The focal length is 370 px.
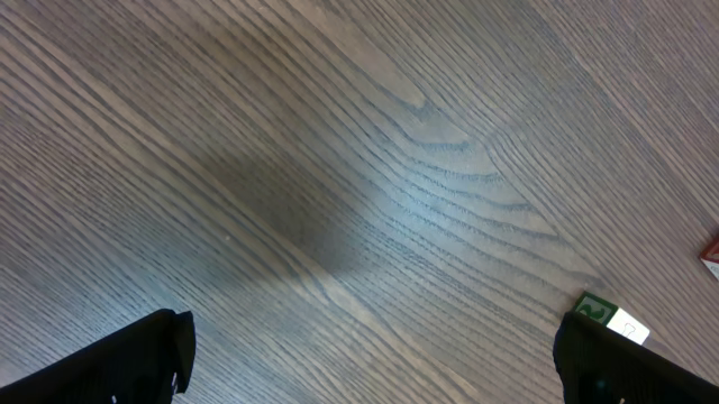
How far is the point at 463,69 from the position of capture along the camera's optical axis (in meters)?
0.231

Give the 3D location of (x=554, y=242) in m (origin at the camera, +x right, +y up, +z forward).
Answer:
(0.137, -0.028, 0.257)

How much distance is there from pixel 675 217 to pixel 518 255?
13.0cm

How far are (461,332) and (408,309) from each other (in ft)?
0.143

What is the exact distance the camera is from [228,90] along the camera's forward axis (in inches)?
8.32

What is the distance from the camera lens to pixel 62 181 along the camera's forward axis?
0.668 ft

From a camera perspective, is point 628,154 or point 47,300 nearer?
point 47,300

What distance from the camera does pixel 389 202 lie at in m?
0.235

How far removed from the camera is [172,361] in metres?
0.094

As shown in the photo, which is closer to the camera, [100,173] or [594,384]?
[594,384]

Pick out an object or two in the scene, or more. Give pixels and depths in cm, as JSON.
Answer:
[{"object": "single green-marked cube", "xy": [608, 314], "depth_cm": 23.8}]

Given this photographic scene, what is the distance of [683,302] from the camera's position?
0.923 feet

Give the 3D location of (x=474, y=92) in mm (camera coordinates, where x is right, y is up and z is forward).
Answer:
(73, 71, 234)

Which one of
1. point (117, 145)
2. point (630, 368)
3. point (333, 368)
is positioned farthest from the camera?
point (333, 368)

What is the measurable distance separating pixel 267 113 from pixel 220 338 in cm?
14.3

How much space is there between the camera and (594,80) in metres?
0.246

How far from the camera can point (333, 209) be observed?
23.0cm

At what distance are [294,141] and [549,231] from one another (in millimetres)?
185
